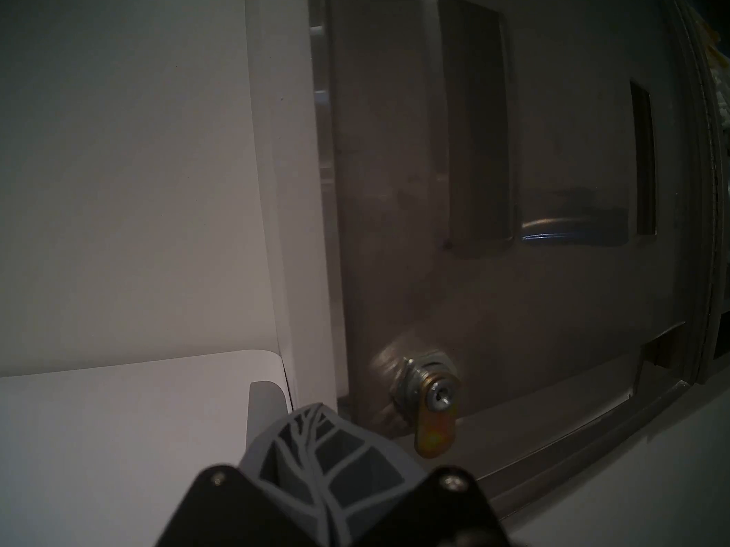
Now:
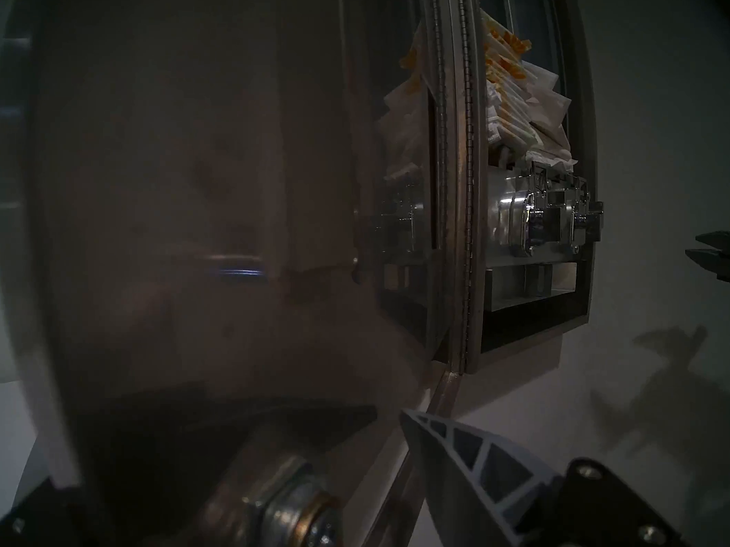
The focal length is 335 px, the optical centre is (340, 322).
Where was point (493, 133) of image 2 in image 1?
[725, 119]
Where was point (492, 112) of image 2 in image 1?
[720, 97]
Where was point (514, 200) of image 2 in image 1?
out of view
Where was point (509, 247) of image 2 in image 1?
out of view
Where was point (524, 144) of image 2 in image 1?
out of view
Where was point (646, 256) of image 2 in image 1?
out of view
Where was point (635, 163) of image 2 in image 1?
out of view
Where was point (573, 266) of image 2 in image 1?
out of view
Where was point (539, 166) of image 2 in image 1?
out of view
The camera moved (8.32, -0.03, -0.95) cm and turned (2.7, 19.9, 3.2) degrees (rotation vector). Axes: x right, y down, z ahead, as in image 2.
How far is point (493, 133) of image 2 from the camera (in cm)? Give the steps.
Match in image 1: (725, 119)
Lens distortion: too large to triangulate
Depth ≈ 26.0 cm
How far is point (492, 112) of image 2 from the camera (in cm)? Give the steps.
Match in image 1: (720, 97)
Lens distortion: too large to triangulate
Depth ≈ 25.6 cm
